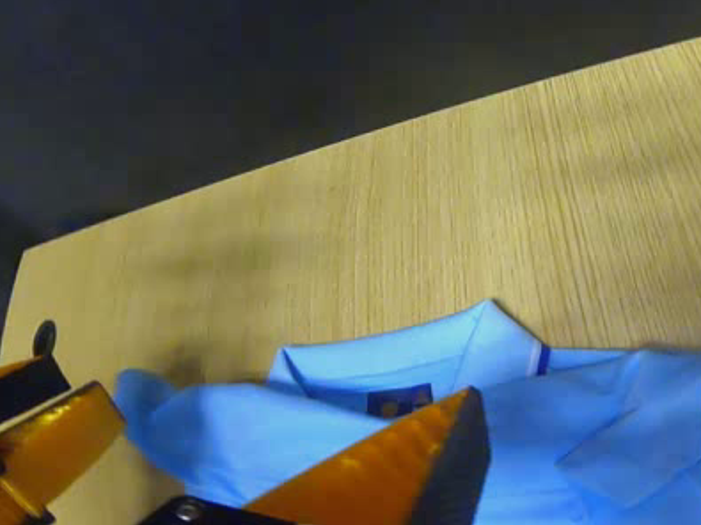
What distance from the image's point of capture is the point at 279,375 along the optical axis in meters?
0.323

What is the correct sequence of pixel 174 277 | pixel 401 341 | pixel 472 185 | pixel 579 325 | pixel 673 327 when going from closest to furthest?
pixel 673 327, pixel 579 325, pixel 401 341, pixel 472 185, pixel 174 277

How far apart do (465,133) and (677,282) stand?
0.580ft

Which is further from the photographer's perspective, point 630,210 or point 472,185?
point 472,185

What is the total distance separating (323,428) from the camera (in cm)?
29.0

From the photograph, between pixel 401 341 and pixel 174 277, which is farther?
pixel 174 277

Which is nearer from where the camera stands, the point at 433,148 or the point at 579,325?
the point at 579,325

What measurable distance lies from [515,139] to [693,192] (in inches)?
4.62

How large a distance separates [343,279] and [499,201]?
0.107m

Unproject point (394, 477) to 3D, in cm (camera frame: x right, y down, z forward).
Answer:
(0.5, 5.3, 11.7)

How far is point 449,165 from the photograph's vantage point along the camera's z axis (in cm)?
34.2

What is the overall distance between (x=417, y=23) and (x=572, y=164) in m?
0.126

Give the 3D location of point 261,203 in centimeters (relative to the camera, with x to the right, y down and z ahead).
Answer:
(-6.7, -4.6, 42.3)

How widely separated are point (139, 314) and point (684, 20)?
46.3 centimetres

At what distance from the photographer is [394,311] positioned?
1.024 ft

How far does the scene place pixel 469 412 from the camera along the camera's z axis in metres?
0.148

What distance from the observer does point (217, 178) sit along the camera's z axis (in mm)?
463

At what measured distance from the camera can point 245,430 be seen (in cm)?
30.1

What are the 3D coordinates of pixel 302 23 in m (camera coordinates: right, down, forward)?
(-0.035, -0.144, 0.294)

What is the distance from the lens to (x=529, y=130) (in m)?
0.320

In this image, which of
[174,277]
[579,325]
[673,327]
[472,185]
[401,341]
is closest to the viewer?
[673,327]

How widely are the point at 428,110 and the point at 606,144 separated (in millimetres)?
131

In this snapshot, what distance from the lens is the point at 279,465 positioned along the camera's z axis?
283mm
